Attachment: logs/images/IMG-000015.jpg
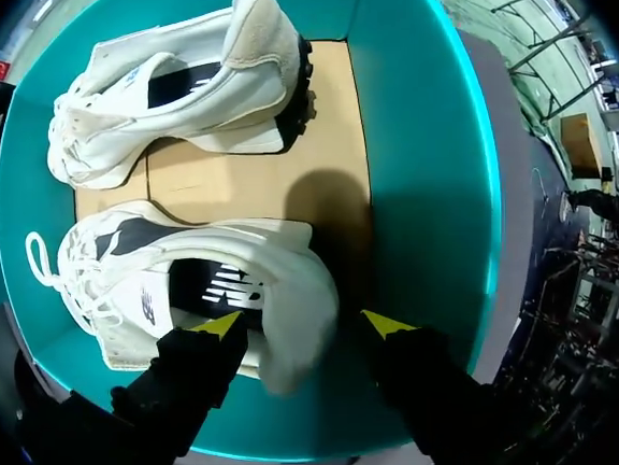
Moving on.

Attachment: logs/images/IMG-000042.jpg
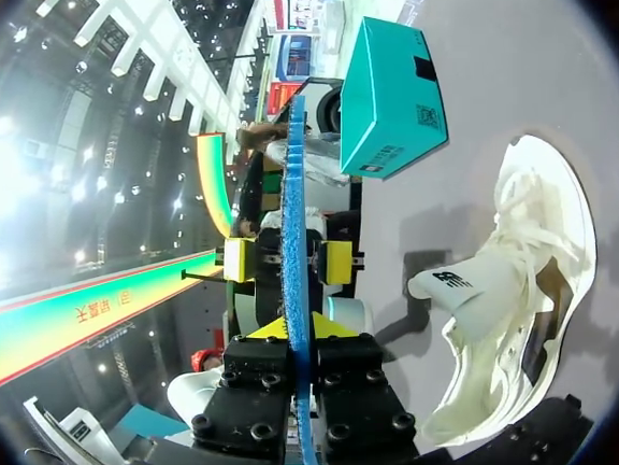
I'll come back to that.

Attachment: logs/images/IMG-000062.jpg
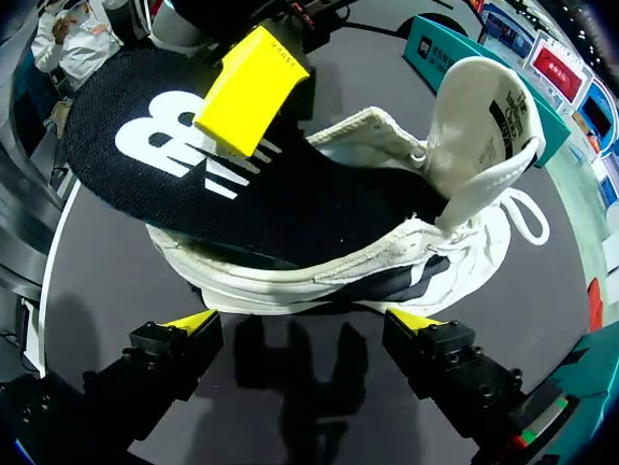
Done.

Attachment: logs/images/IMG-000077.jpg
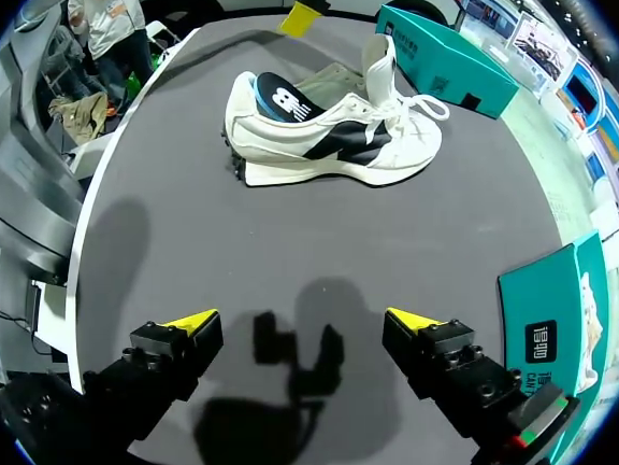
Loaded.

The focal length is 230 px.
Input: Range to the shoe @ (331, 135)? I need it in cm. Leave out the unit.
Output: 20.6
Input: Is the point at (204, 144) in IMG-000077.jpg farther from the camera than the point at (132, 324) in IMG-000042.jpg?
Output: no
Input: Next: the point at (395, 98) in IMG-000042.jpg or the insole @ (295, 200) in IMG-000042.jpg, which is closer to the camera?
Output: insole @ (295, 200) in IMG-000042.jpg
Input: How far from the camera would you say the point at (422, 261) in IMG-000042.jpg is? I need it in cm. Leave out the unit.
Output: 41.5
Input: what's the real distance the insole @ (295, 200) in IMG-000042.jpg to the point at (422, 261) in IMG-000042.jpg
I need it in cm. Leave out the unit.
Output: 40.7
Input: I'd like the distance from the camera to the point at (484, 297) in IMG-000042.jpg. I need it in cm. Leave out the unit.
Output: 9.2
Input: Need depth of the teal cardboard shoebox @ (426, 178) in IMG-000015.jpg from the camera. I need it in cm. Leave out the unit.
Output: 9.9
